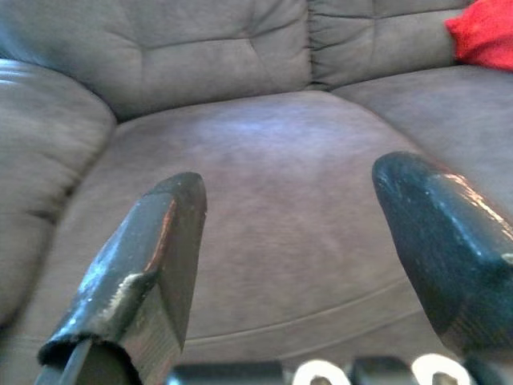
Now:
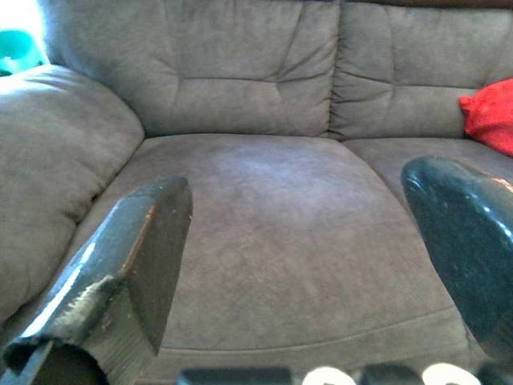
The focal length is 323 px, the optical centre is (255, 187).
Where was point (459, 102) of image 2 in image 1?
[446, 25]
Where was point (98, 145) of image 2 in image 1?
[62, 134]
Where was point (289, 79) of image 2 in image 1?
[262, 32]
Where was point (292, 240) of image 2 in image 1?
[299, 195]
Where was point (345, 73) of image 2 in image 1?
[320, 15]
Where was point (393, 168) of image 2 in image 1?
[391, 105]
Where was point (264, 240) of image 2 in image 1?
[268, 201]
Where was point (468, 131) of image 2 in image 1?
[461, 55]
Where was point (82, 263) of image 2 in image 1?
on the gripper
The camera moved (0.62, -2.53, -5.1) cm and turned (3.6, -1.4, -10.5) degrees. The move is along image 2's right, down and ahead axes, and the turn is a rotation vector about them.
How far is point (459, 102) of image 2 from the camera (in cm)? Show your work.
Match in image 1: (446, 25)
Lens distortion: small
With the camera's turn undone = (446, 25) rotated by (-3.6, 1.4, 10.5) degrees = (476, 85)
Shift in x = 476 - 459 = 17 px
Pixels from centre = 476 - 255 = 221 px
Depth = (focal length × move right - pixels from centre × move ahead) / shift = (323 × 0.62 - 221 × (-5.1)) / 17 = (200.26 - (-1127.1)) / 17 = 1327.36 / 17 = 78.1 cm
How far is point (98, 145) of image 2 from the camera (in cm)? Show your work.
Match in image 1: (62, 134)
Lens distortion: small
With the camera's turn undone = (62, 134) rotated by (-3.6, 1.4, 10.5) degrees = (85, 123)
Shift in y = 123 - 145 = -22 px
Pixels from centre = 123 - 187 = -64 px
Depth = (focal length × move down - pixels from centre × move ahead) / shift = (323 × (-2.53) - (-64) × (-5.1)) / (-22) = (-817.19 - 326.4) / (-22) = -1143.59 / (-22) = 52.0 cm
